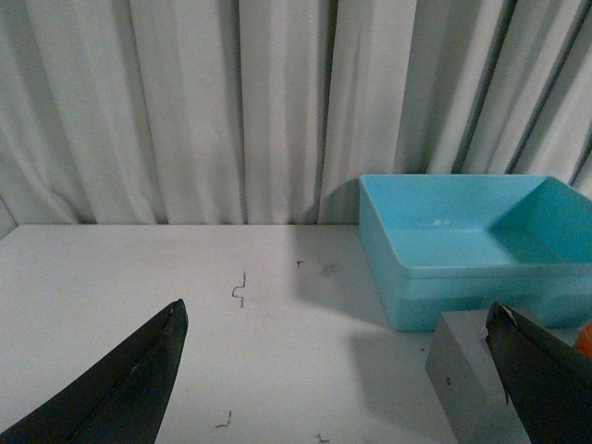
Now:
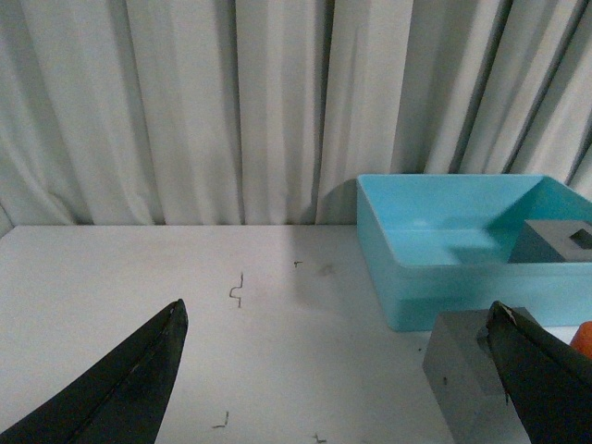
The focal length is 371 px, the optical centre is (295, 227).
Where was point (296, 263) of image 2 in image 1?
[299, 262]
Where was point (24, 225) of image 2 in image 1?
[27, 224]
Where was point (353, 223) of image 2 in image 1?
[356, 223]
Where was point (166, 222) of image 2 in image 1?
[168, 221]
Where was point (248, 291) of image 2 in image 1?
[251, 291]
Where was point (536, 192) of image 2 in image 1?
[538, 193]
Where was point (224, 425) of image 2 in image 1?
[227, 424]
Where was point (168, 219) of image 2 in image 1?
[171, 218]
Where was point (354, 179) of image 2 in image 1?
[357, 179]
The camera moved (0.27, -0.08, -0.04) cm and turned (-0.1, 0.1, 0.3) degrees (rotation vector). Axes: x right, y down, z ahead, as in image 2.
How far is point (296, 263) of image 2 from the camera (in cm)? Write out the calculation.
Match in image 1: (299, 262)
Lens distortion: small
Corrected for the turn = (299, 262) rotated by (0.1, -0.1, -0.3) degrees = (299, 261)
Parallax in x = 299 - 296 = 3 px, too small to triangulate
Depth by eye: about 54.8 cm
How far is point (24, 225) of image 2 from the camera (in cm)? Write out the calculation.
Match in image 1: (27, 224)
Lens distortion: small
Corrected for the turn = (27, 224) rotated by (0.1, -0.1, -0.3) degrees = (26, 225)
Parallax in x = 26 - 24 = 2 px, too small to triangulate
Depth by eye: about 62.9 cm
